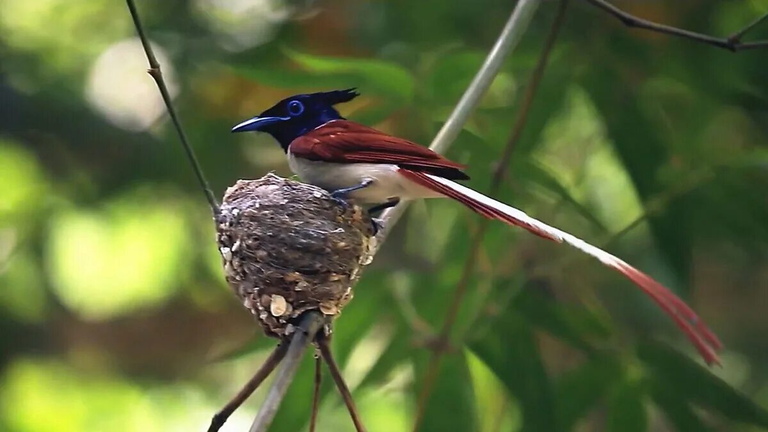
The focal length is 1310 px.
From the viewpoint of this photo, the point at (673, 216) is 33.7 in away.
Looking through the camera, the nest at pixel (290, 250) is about 27.3 in away.
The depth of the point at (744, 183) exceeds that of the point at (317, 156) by 6.0 in.
